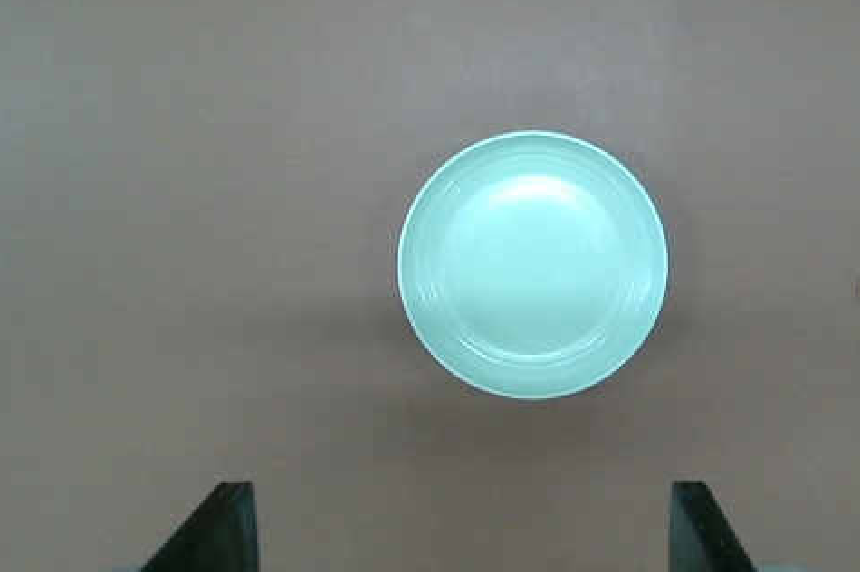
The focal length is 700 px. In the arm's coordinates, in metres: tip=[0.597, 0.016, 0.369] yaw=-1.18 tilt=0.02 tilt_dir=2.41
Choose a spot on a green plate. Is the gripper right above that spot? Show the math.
Green plate: at (533, 252)
Going straight down, the gripper lands at: (506, 266)
Gap right in the image ≈ 0.019 m
Gap up in the image ≈ 0.010 m
Image right, in the arm's axes = (cos(yaw), sin(yaw)) = (cos(-1.18), sin(-1.18)) = (0.381, -0.925)
Image up, in the arm's axes = (-sin(yaw), cos(yaw)) = (0.925, 0.381)
Move = gap right · image right + gap up · image up = 0.019 · (0.381, -0.925) + 0.010 · (0.925, 0.381) = (0.016, -0.014) m
Goal = tip + move = (0.597, 0.016) + (0.016, -0.014) = (0.613, 0.002) m
Distance to move = √(0.016² + (-0.014)²) = 0.021 m
Lined up (within 0.02 m)? 0.021 ≥ 0.02, so no
